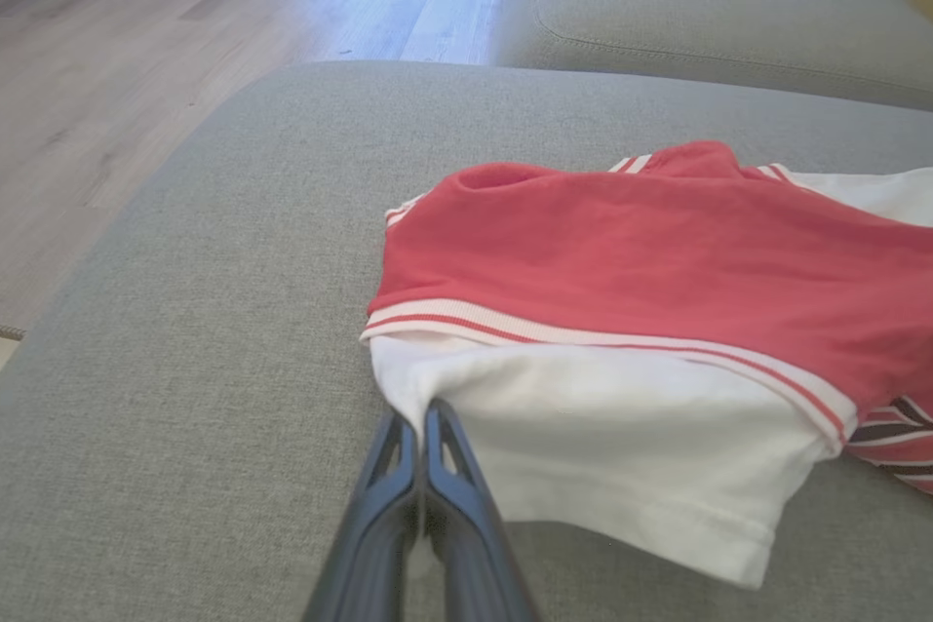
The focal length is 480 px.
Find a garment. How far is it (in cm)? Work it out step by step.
Position in the image: (633, 310)
Endpoints: (372, 301), (901, 394)
Size in the image = √((901 − 372)² + (394 − 301)²) = 537 px
Physical size ≈ 17.7 cm
Depth = focal length × physical size / size in the image = 480 × 17.7 / 537 = 15.8 cm
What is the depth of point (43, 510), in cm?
16.5
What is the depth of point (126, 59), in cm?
123.2
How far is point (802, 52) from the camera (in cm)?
47.9
